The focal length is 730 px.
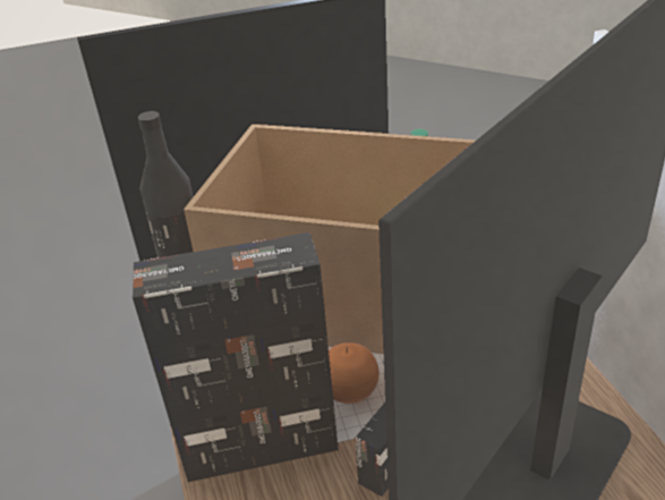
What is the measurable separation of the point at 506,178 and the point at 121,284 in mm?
2443

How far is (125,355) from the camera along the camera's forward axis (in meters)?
2.443

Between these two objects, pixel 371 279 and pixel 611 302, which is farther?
pixel 611 302

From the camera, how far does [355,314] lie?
1.023 meters

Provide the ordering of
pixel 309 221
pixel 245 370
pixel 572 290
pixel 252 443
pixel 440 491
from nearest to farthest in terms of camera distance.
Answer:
pixel 440 491, pixel 572 290, pixel 245 370, pixel 252 443, pixel 309 221

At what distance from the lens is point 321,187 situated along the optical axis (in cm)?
122.1

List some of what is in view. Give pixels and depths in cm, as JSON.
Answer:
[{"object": "box", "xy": [240, 353], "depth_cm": 79.3}, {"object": "bottle", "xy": [164, 192], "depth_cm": 109.3}, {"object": "monitor", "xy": [526, 285], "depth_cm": 62.4}]

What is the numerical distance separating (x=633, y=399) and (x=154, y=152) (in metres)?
1.071

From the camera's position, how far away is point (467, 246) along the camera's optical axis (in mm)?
493

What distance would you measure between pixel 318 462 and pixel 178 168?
0.488m

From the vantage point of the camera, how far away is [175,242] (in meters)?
1.143

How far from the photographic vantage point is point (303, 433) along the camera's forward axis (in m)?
0.888

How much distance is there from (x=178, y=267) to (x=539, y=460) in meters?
0.471

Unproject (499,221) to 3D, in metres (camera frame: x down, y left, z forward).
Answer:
(-0.021, -0.121, 0.525)

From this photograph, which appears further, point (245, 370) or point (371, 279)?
point (371, 279)

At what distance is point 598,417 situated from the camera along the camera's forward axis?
92.0 centimetres

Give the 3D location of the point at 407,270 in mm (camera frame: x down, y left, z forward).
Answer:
(12, -44, 432)

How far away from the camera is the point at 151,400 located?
2.267 meters
